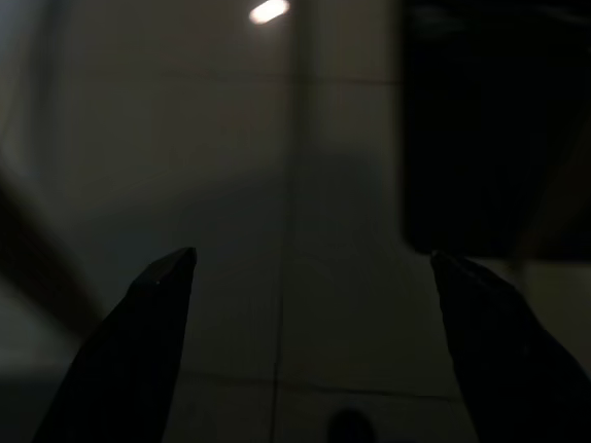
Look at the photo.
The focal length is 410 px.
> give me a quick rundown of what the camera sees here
It's a very dim view down onto a tiled floor, with two dark gripper fingers coming in from the lower left and right. A large black object fills the upper right, a blurry brownish shape is at the left edge, and a small bright reflection shows near the top.
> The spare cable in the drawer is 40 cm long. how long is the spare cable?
40 cm
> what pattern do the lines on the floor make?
a grid of tile joints
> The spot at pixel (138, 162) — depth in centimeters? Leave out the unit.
79.9
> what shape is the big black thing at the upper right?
It looks like a flat rectangle with a rounded lower-left corner.
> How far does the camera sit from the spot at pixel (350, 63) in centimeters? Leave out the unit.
86.7
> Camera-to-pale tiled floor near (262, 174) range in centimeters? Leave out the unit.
79.6
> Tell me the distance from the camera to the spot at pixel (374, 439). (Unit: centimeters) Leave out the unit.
62.4
